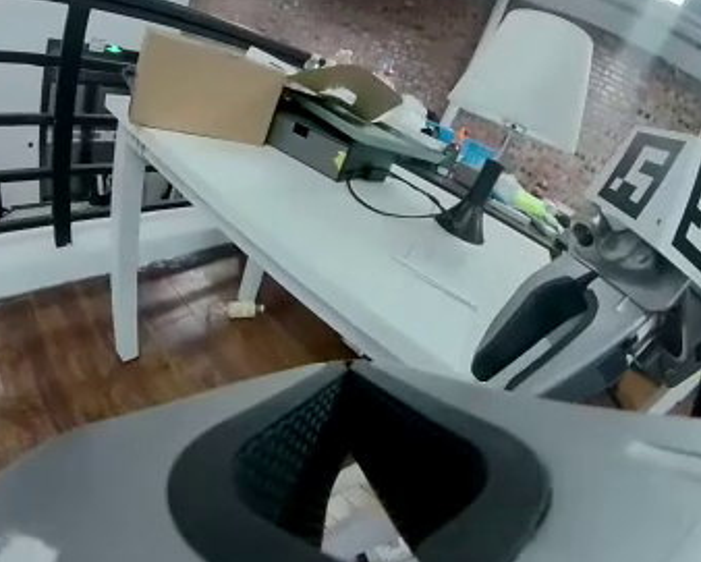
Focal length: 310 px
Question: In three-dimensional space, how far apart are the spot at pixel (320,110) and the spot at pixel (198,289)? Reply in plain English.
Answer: The real-world distance between the spot at pixel (320,110) and the spot at pixel (198,289) is approximately 987 mm.

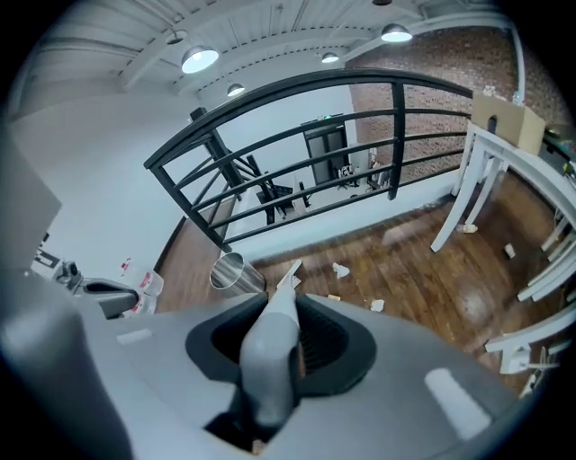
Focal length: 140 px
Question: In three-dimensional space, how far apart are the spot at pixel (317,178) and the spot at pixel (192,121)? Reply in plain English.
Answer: The real-world distance between the spot at pixel (317,178) and the spot at pixel (192,121) is approximately 6007 mm.

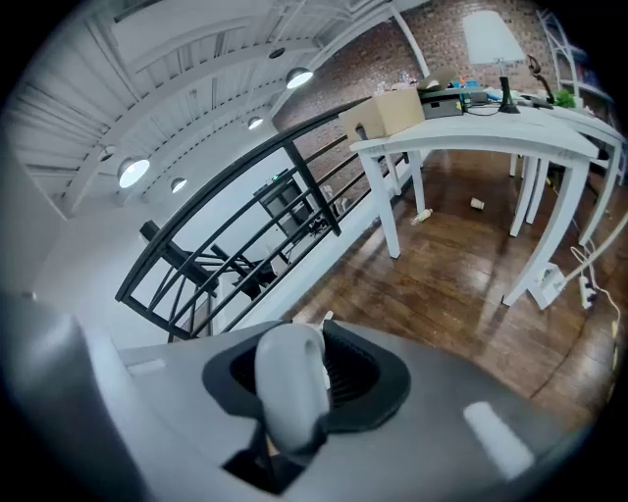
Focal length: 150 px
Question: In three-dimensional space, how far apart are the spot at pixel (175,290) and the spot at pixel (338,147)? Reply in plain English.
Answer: The real-world distance between the spot at pixel (175,290) and the spot at pixel (338,147) is approximately 5678 mm.

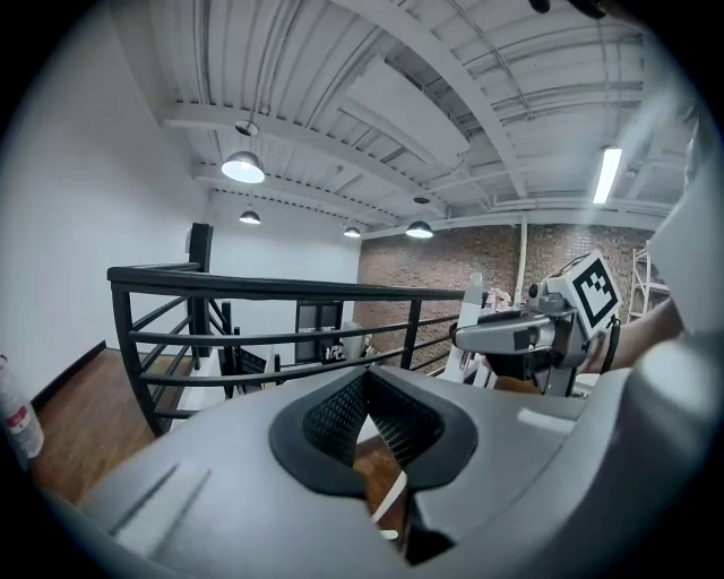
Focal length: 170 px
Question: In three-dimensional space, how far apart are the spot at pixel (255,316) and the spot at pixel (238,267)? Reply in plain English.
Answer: The real-world distance between the spot at pixel (255,316) and the spot at pixel (238,267) is approximately 1591 mm.

